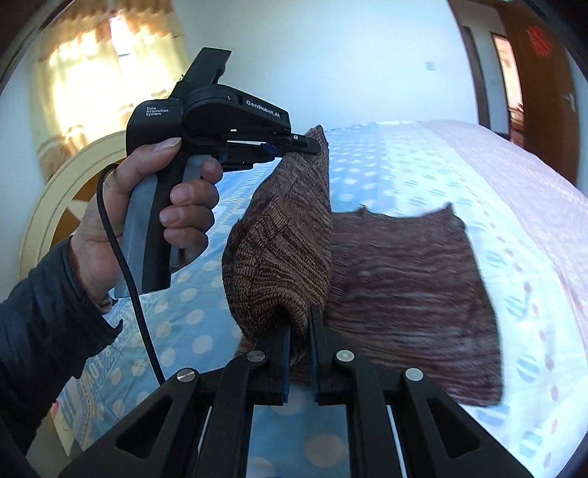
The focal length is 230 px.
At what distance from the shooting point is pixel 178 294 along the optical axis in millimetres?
293

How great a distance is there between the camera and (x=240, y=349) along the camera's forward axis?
19.2 cm

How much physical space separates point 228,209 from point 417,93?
5.894 ft

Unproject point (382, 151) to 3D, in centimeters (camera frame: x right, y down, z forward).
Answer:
(22.9, -27.0, 52.7)

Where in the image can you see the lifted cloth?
[283,243]

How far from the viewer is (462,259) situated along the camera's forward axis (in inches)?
7.17

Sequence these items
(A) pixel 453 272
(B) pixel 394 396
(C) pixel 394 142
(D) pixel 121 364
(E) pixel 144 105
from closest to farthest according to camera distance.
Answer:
(B) pixel 394 396, (E) pixel 144 105, (A) pixel 453 272, (D) pixel 121 364, (C) pixel 394 142

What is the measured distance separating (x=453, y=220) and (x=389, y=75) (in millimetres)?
1780

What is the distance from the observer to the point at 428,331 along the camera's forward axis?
0.475ft

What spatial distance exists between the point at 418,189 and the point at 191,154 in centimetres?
33.4

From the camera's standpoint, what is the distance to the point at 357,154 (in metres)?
0.55

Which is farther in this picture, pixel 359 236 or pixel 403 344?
pixel 359 236

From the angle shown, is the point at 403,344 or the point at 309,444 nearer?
the point at 309,444

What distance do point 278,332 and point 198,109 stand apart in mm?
137

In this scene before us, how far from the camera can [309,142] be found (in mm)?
199

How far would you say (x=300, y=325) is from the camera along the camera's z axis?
10.8cm

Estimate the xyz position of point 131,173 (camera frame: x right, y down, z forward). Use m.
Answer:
(-0.101, -0.049, 0.105)

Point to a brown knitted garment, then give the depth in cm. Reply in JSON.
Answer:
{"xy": [404, 272], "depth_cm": 19.8}

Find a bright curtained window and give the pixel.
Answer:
[92,74]

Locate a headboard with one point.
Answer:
[66, 199]

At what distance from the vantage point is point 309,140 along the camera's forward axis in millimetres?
199

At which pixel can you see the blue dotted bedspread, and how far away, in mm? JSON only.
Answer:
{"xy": [386, 173], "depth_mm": 405}
